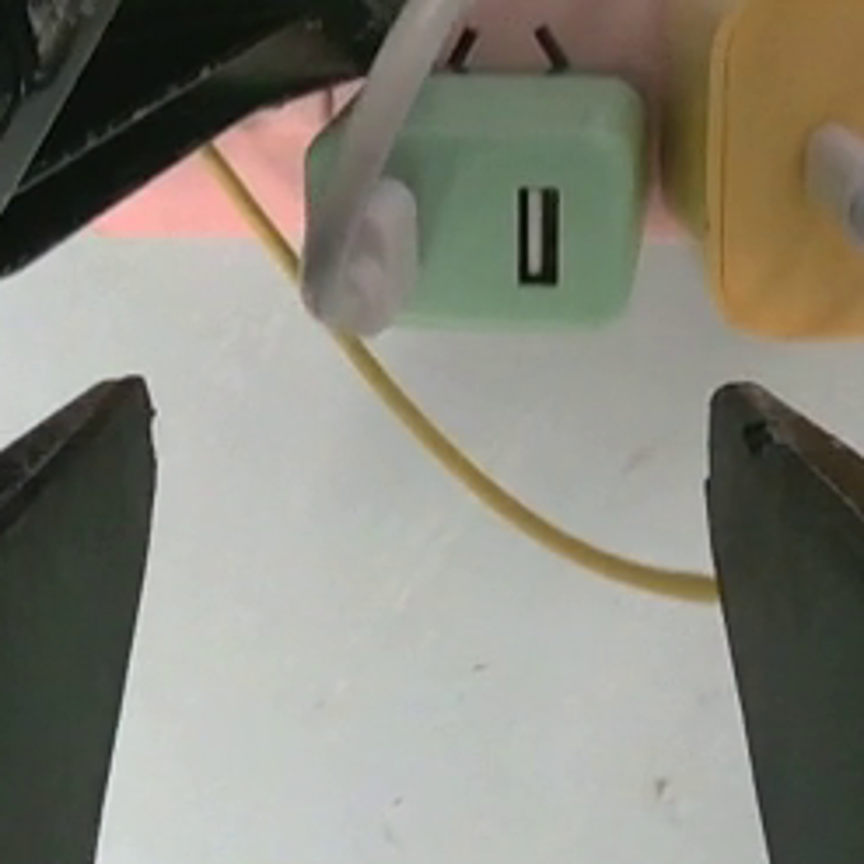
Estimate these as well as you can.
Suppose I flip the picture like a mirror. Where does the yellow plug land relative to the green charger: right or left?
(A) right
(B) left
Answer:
B
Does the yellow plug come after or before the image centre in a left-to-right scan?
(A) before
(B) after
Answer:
B
